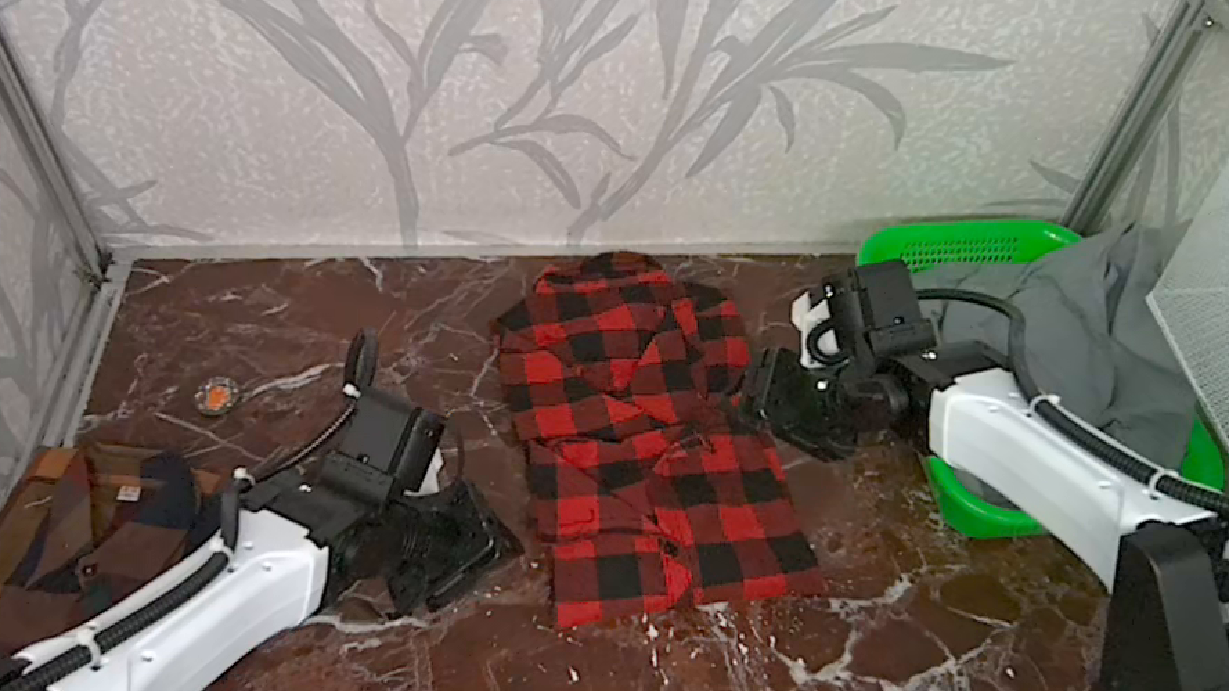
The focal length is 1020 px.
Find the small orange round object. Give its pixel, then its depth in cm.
(213, 396), 110.9 cm
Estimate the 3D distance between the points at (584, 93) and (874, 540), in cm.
55.9
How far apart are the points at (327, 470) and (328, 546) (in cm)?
9.9
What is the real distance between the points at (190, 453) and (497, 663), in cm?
40.1
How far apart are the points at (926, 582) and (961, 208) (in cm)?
50.5
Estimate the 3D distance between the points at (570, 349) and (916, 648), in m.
0.456
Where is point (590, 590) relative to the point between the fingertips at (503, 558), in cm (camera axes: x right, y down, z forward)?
7.7, 4.0, 5.4
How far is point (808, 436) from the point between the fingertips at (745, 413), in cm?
10.3
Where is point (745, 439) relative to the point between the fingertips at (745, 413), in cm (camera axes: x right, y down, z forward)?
2.0, 3.3, 9.6
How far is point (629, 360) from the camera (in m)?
1.144
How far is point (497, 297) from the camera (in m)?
1.212
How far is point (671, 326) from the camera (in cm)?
115.9
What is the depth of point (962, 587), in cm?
97.3
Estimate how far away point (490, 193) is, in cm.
122.7
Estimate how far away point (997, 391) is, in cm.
65.0
